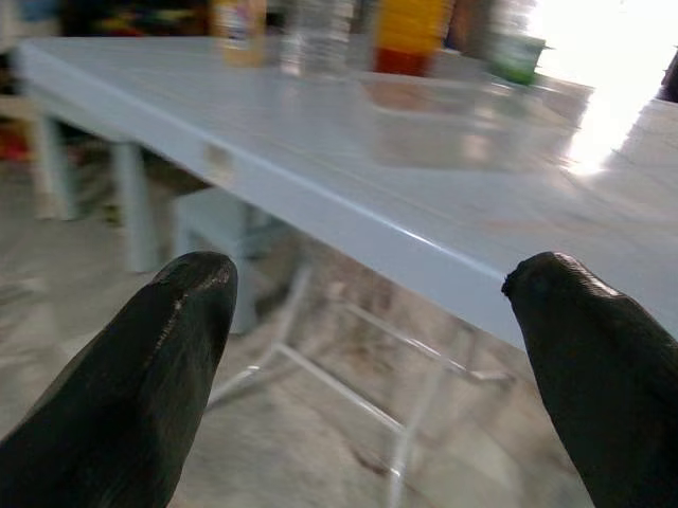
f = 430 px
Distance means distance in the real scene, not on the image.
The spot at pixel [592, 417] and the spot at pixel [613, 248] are 20.8 cm apart.
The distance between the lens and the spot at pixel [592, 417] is 7.1 cm.
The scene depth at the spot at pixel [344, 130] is 35.6 cm.
